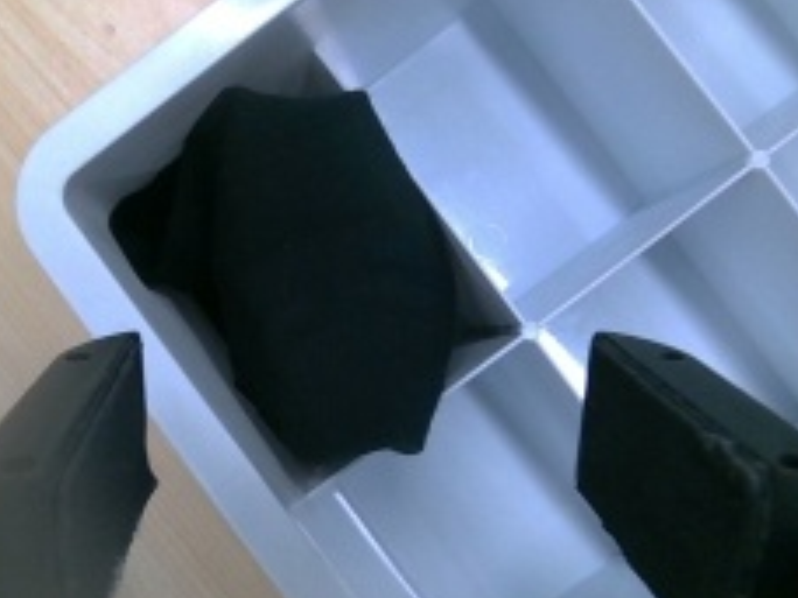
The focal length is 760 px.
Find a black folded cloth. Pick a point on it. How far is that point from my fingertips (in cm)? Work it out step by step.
Where the fingertips would meet: at (356, 382), depth ≈ 11.2 cm
Black folded cloth: at (309, 271), depth ≈ 15.6 cm
Forward = object depth − fingertip depth = 15.6 − 11.2 = 4.4 cm
Right of the fingertips ≈ -0.6 cm
Down from the fingertips ≈ -2.0 cm
Distance = √(forward² + right² + down²) = √(4.4² + (-0.6)² + (-2.0)²) = 4.9 cm
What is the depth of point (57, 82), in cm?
21.6
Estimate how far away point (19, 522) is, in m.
0.068
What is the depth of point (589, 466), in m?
0.100
